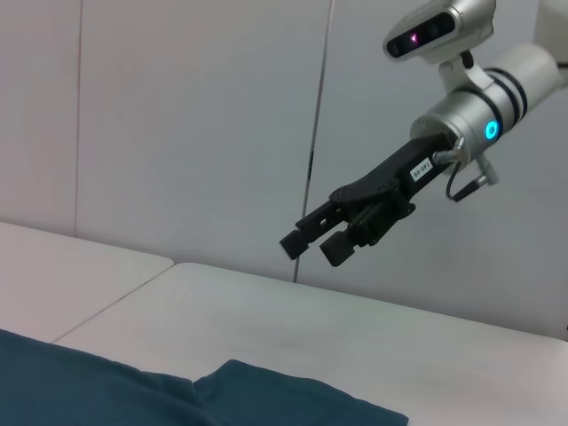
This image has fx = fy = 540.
Assess if the spot at (331, 401) is at a larger distance from the camera than the spot at (283, 181). (Y/N) -> N
Depth to the spot at (518, 83), please. No need to be exact. Reply in plain English. -> About 48 centimetres.
Given the spot at (291, 358) and the spot at (434, 277), return the one closer to the camera. Reply in plain English. -> That would be the spot at (291, 358).
Distance between the spot at (283, 181) and the spot at (291, 358) please
No need to be exact. Reply in plain English. -> Somewhere around 30 centimetres.
How far does the spot at (107, 319) lie from the point of view of this shot? No need to be exact. Reply in plain English. -> The depth is 64 centimetres.
